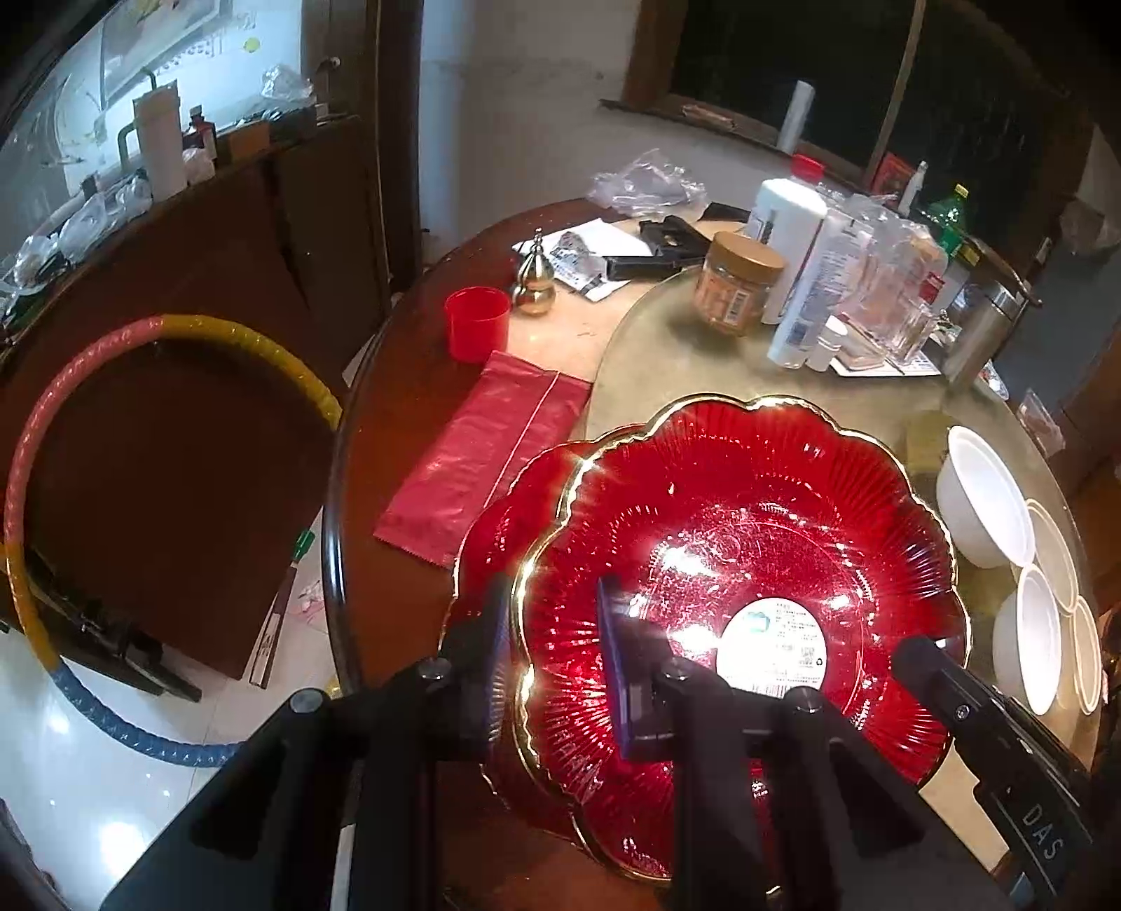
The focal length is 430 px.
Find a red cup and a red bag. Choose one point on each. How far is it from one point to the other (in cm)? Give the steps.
Red cup: at (478, 324), depth ≈ 31.1 cm
Red bag: at (484, 449), depth ≈ 26.9 cm
Offset across the image ≈ 9.9 cm
Depth offset = 31.1 - 26.9 = 4.2 cm
Distance = sqrt(offset across the image^2 + depth offset^2) = sqrt(9.9^2 + 4.2^2) = 10.8 cm
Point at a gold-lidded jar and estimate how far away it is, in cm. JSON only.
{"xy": [736, 284], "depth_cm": 31.9}
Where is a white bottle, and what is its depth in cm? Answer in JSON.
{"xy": [789, 246], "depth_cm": 30.4}
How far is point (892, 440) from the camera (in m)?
0.359
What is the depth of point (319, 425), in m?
0.979
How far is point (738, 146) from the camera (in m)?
1.054
